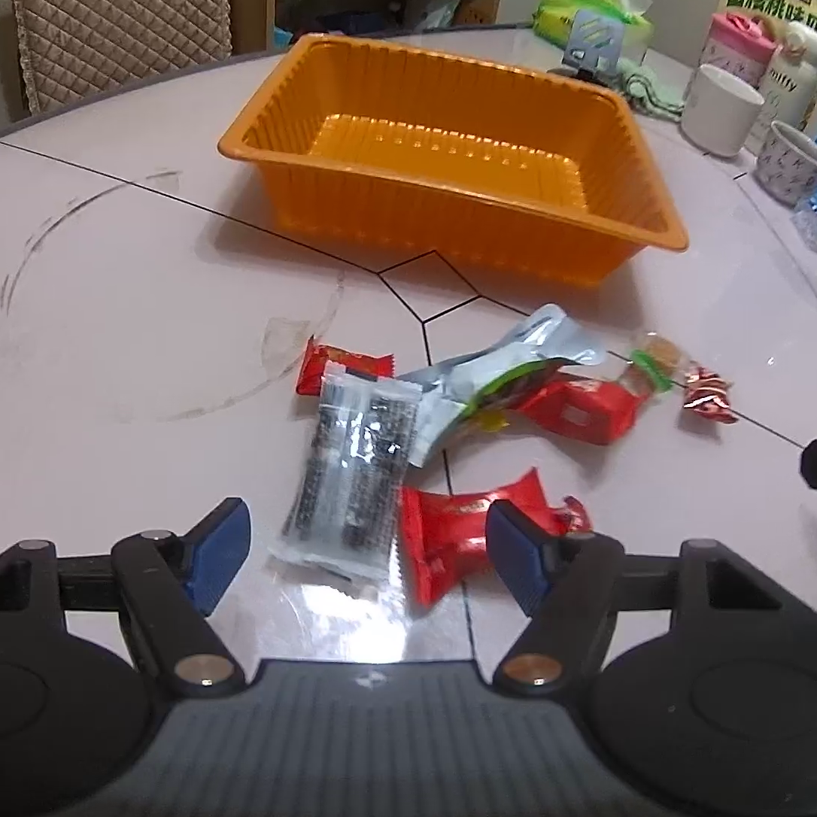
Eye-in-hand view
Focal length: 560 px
Putting the red snack pack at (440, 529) into the spot the red snack packet at (594, 410) currently occupies means moving it which way in the image, right or left?

right

If the camera can't move and both are equally far away, which of the orange tray at (498, 165) or the red snack packet at (594, 410) would need a more telephoto setting to fill the picture?

the red snack packet

If the red snack pack were stacked directly on top of the red snack packet at (594, 410), which way would the red snack pack have to shift sideways in the image: left or right?

right

When carrying the orange tray at (498, 165) past obstacles, does the arm need less clearance than with the red snack packet at (594, 410)?

no

